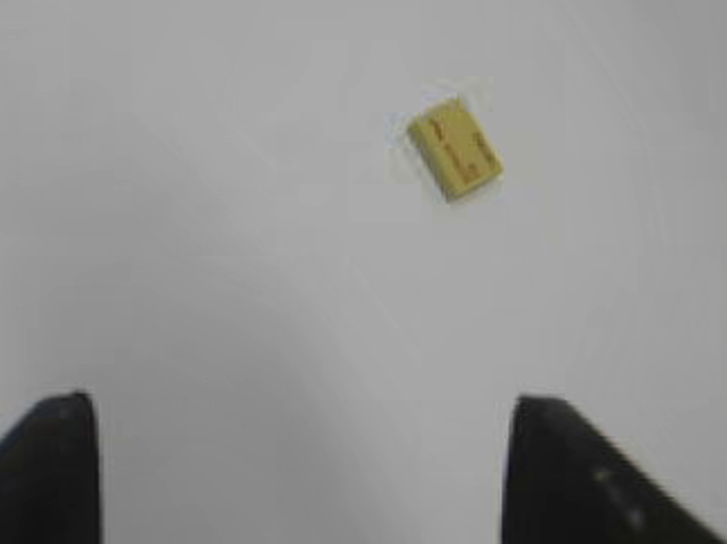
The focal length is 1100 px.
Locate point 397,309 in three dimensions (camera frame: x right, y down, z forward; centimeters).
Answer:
(1.1, 1.2, 38.1)

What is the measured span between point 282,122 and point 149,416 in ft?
0.363

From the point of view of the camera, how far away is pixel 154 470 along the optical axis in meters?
0.348

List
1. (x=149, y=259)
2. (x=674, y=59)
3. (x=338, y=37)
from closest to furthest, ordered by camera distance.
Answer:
(x=149, y=259) → (x=338, y=37) → (x=674, y=59)

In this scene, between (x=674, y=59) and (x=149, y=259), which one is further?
(x=674, y=59)

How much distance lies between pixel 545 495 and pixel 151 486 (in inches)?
10.15

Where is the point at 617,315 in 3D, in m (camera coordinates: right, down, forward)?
(0.090, 0.015, 0.404)

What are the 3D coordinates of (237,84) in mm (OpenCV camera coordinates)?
(-44, -66, 381)

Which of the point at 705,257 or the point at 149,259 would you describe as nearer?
the point at 149,259

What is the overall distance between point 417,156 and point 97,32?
12.1 cm

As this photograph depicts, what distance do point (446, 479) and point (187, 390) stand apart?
0.296ft

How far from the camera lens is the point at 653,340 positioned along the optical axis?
0.406 metres

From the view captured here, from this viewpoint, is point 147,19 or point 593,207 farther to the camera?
point 593,207

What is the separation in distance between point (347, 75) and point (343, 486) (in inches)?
5.62

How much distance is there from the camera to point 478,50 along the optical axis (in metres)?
0.412

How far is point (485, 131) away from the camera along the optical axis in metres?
0.405

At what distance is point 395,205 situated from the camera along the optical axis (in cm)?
38.9

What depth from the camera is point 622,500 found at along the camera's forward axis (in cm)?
9.7

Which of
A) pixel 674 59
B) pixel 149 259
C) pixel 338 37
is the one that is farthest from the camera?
pixel 674 59

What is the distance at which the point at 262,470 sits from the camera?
0.357 meters

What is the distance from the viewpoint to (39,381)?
34.3 cm

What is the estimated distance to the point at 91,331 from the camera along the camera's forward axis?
0.350 m

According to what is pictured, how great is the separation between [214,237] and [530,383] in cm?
11.9
